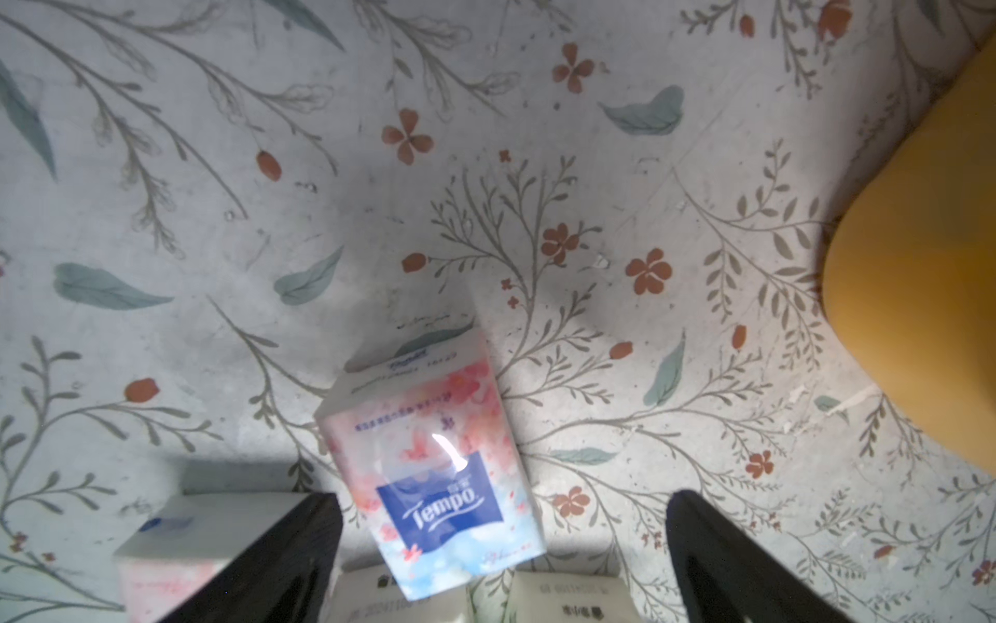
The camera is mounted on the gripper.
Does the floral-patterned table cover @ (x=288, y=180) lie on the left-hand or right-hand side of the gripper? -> left
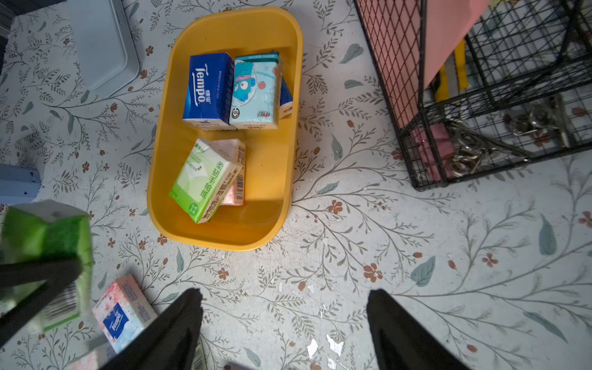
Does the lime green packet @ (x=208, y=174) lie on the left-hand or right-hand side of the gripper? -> left
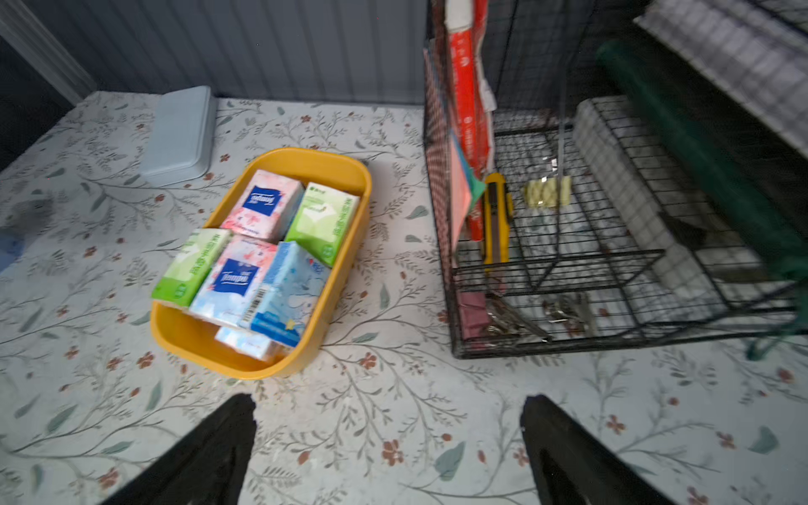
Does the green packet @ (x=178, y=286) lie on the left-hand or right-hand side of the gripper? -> left
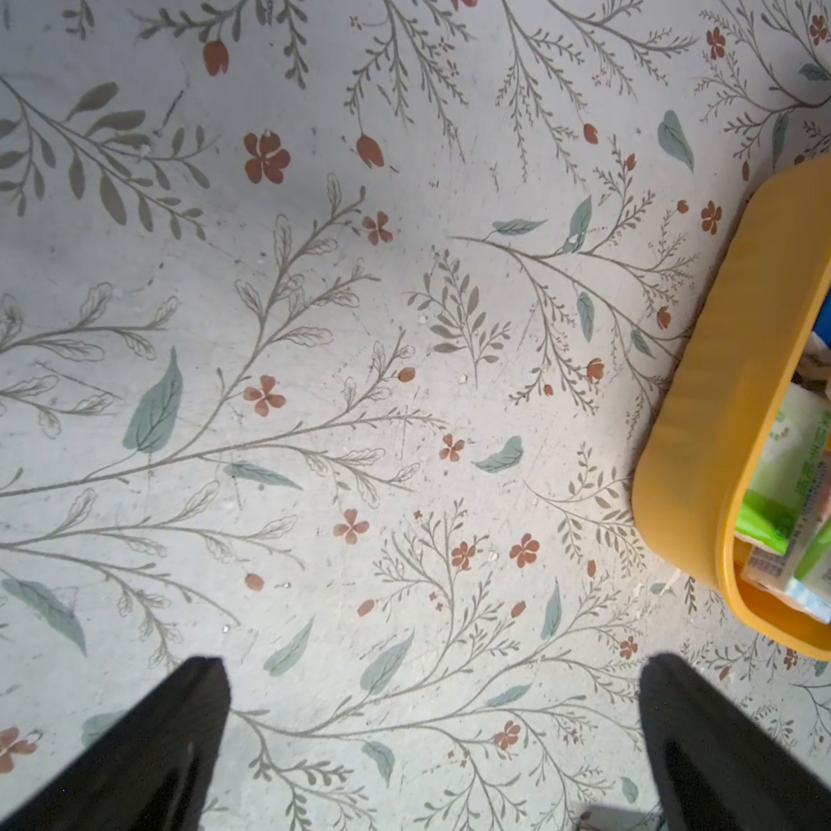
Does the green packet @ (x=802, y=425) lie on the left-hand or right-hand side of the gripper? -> right
